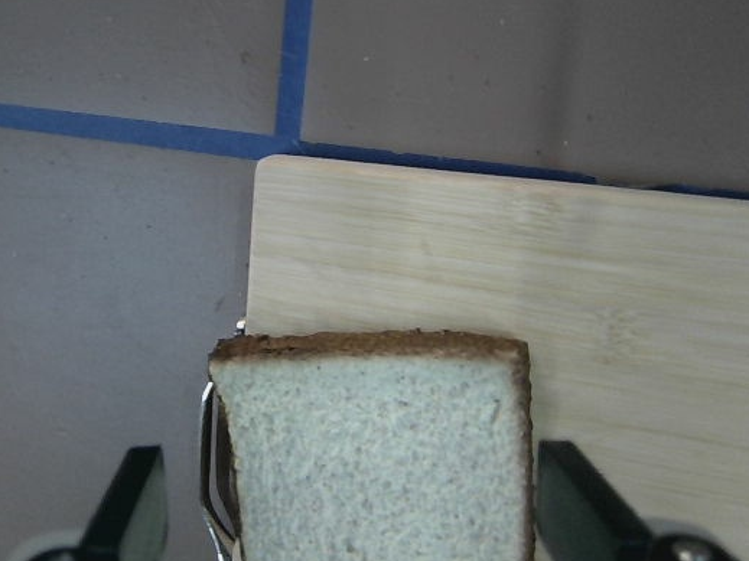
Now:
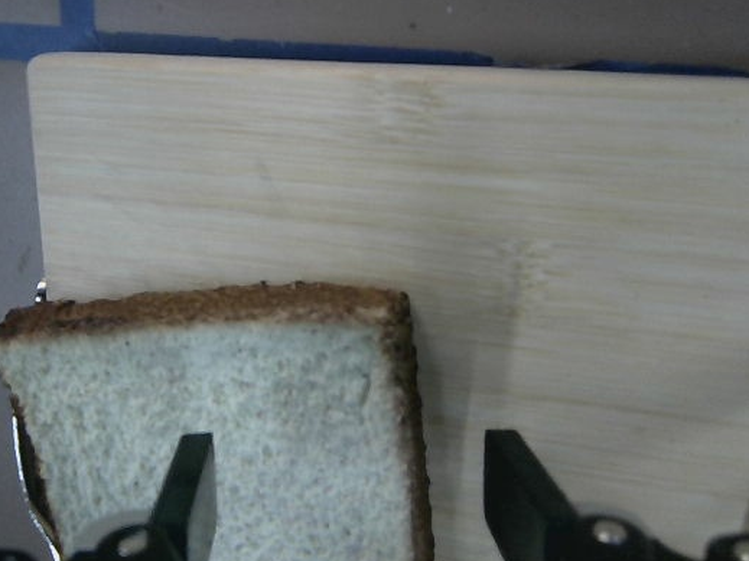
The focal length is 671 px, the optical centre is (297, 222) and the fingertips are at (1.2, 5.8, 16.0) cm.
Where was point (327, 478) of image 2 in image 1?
[460, 478]
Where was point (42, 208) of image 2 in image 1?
[252, 266]
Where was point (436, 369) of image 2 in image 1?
[545, 401]
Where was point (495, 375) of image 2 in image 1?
[591, 407]
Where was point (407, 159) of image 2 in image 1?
[534, 246]
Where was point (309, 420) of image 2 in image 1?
[450, 433]
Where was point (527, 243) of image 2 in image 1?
[619, 311]
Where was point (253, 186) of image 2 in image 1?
[416, 259]
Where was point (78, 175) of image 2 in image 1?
[284, 244]
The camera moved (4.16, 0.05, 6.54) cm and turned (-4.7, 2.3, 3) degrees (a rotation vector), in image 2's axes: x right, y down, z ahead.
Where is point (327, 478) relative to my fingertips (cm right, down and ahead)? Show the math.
Same point in image 1: (460, 478)
Lens distortion: small
Corrected for the turn = (460, 478) rotated by (4.7, -2.3, -3) degrees = (439, 407)
Parallax in x = 439 - 327 = 112 px
Pixels from centre = 439 - 297 = 142 px
Depth = (focal length · move right - pixels from centre · move ahead) / parallax = (671 · 4.16 - 142 · 6.54) / 112 = (2791.36 - 928.68) / 112 = 1862.68 / 112 = 16.6 cm
Right of the camera = (x - centre x) · depth / focal length = (327 - 297) · 16.6 / 671 = 0.7 cm
Down from the camera = (y - centre y) · depth / focal length = (478 - 222) · 16.6 / 671 = 6.3 cm
From the fingertips = (right, down, depth) - fingertips = (0.7, 6.3, 16.6) - (1.2, 5.8, 16.0) = (-0.5, 0.5, 0.6) cm
Would the fingertips close on that exact spot? maybe
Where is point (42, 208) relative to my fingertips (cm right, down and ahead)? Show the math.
Same point in image 1: (252, 266)
Lens distortion: small
Corrected for the turn = (252, 266) rotated by (4.7, -2.3, -3) degrees = (226, 214)
Parallax in x = 226 - 42 = 184 px
Pixels from centre = 226 - 297 = -71 px
Depth = (focal length · move right - pixels from centre · move ahead) / parallax = (671 · 4.16 - (-71) · 6.54) / 184 = (2791.36 - (-464.34)) / 184 = 3255.7 / 184 = 17.7 cm
Right of the camera = (x - centre x) · depth / focal length = (42 - 297) · 17.7 / 671 = -6.7 cm
Down from the camera = (y - centre y) · depth / focal length = (208 - 222) · 17.7 / 671 = -0.4 cm
From the fingertips = (right, down, depth) - fingertips = (-6.7, -0.4, 17.7) - (1.2, 5.8, 16.0) = (-7.9, -6.2, 1.7) cm
Would the fingertips close on that exact spot? no
